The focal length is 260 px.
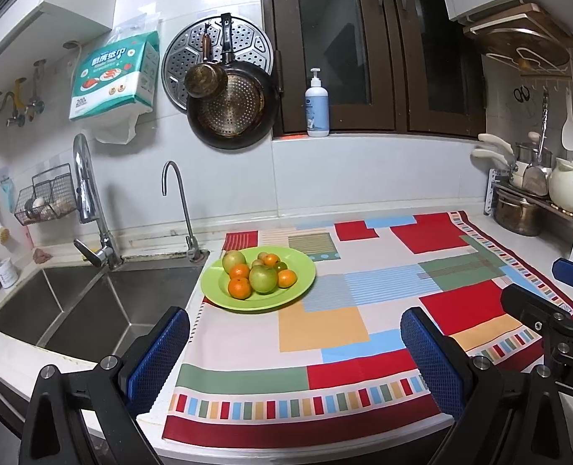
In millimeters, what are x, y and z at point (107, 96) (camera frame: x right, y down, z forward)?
(-430, -325, 437)

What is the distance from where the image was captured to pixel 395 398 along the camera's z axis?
232 millimetres

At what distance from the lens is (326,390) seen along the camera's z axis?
0.859 ft

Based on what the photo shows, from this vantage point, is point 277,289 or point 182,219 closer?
point 277,289

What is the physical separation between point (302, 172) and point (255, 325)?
428 millimetres

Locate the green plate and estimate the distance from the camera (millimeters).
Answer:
[278,295], 432 millimeters

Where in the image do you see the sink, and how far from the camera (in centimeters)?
(89,307), 46.2 centimeters

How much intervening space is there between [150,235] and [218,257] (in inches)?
10.69

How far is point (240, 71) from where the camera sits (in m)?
0.51

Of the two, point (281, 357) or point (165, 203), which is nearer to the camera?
point (281, 357)

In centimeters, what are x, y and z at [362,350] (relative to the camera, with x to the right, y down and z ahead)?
(10.2, 16.1, 31.2)

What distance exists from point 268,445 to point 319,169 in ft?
2.02

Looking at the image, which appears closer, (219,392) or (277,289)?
(219,392)

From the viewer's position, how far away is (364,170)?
2.199 feet

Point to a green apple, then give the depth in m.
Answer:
(263, 279), 0.430 m

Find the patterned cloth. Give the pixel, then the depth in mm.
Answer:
[323,328], 362 mm

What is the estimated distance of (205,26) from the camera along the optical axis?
481 mm

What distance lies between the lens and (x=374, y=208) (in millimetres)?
703

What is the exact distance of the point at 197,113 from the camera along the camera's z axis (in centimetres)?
55.2

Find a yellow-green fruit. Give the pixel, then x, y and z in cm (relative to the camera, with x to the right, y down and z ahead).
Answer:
[233, 261], at (-10.4, 5.7, 49.5)

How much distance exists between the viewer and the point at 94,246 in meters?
0.69

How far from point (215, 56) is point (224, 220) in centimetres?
45.2
